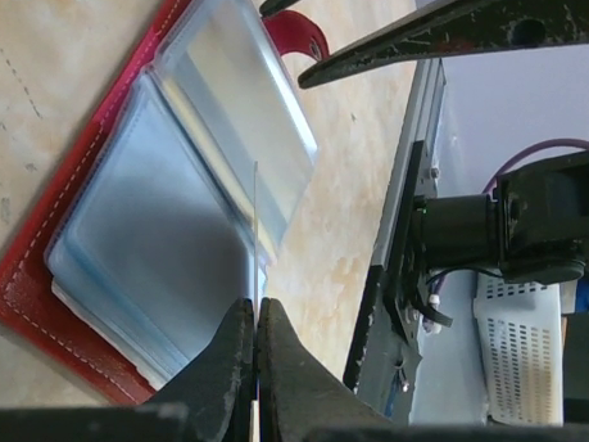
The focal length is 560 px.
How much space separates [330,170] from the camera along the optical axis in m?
0.325

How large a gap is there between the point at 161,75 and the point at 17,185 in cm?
5.9

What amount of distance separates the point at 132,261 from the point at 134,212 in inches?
0.52

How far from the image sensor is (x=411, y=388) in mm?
441

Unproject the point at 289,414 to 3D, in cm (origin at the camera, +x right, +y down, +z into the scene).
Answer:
(-0.1, 2.6, 7.4)

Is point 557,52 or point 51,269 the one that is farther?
point 557,52

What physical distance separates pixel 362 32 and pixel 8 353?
0.350 metres

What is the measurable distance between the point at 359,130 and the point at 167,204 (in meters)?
0.243

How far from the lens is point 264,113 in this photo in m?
0.220

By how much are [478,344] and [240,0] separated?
0.748 m

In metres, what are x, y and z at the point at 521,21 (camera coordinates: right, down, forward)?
(0.058, -0.051, 0.147)

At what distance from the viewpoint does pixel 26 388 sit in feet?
0.411

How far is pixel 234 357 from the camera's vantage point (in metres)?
0.099

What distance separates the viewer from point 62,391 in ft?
0.443

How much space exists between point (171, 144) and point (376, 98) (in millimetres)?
292

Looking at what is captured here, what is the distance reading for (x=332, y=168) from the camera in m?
0.332

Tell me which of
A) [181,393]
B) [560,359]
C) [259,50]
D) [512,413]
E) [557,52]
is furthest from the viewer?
[512,413]

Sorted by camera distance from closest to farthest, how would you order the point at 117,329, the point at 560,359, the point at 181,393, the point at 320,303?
the point at 181,393, the point at 117,329, the point at 320,303, the point at 560,359

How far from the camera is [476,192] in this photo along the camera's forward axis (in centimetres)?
82.6

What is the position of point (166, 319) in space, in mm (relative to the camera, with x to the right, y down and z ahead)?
(-37, 28, 158)

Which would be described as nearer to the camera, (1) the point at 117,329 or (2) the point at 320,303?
(1) the point at 117,329

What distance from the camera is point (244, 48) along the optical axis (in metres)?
0.208

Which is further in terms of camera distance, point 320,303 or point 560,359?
point 560,359
